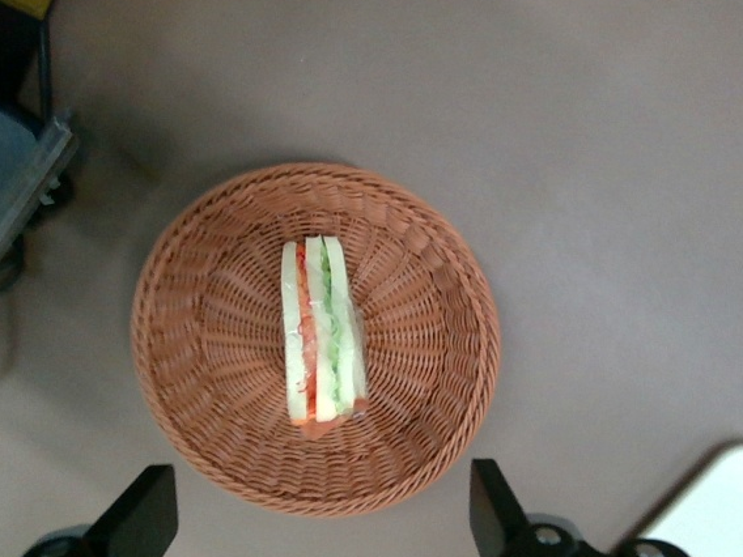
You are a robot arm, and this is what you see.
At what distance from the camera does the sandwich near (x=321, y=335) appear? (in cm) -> ~36 centimeters
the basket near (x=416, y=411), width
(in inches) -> ~11 inches
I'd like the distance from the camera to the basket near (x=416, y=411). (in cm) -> ~46 centimeters
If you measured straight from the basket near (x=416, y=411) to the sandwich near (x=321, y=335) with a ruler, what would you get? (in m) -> ~0.14 meters
